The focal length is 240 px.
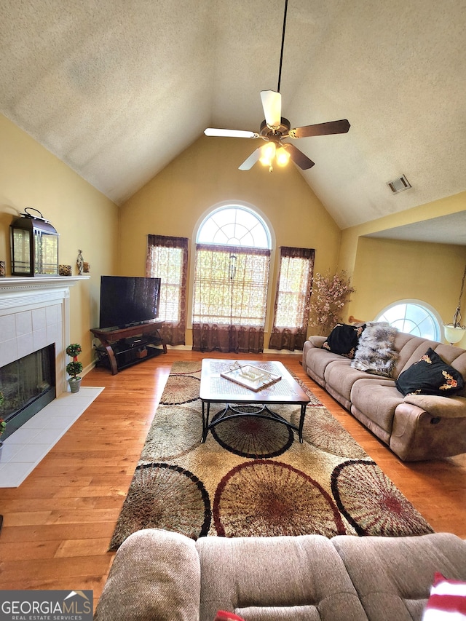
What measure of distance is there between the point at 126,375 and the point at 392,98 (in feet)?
14.6

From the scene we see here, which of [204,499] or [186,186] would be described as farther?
[186,186]

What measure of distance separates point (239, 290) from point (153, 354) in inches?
76.1

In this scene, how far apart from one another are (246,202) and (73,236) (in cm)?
292

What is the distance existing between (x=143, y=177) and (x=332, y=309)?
403cm

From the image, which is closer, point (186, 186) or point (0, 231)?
point (0, 231)

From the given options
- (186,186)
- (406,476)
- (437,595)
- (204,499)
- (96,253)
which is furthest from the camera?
(186,186)

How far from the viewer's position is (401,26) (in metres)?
1.95

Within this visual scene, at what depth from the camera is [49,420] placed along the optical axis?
2387 millimetres

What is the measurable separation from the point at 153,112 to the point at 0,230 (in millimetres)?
2071

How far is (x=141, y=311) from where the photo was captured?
403 cm

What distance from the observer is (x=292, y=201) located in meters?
4.64

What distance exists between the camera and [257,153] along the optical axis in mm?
2309

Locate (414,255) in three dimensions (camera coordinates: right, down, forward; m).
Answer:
(3.35, -1.02, 4.51)

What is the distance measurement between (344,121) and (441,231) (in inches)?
114

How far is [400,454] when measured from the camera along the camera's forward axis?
2.11 metres

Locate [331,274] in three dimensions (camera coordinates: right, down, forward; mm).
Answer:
(1959, -723, 4855)

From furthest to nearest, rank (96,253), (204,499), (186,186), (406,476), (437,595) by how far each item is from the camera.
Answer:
(186,186)
(96,253)
(406,476)
(204,499)
(437,595)

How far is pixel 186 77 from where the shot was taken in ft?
8.79

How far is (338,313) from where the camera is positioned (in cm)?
467

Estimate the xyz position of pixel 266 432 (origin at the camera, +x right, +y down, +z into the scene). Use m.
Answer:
(0.32, 1.19, 2.38)

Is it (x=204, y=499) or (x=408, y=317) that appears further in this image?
(x=408, y=317)

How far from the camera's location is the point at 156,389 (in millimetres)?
3109
